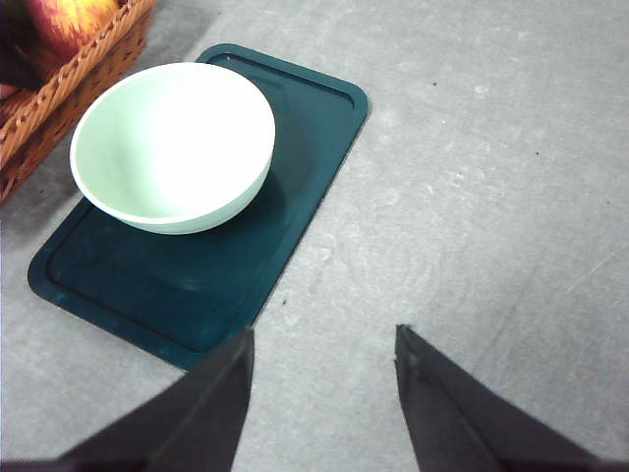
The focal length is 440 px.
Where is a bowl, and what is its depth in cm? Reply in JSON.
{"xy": [173, 148], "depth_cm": 34.4}
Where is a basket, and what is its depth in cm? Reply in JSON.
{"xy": [69, 80], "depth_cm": 32.4}
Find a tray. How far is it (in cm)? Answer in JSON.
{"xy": [295, 196], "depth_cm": 34.6}
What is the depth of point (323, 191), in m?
0.345
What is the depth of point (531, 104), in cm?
39.1
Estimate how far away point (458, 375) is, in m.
0.096
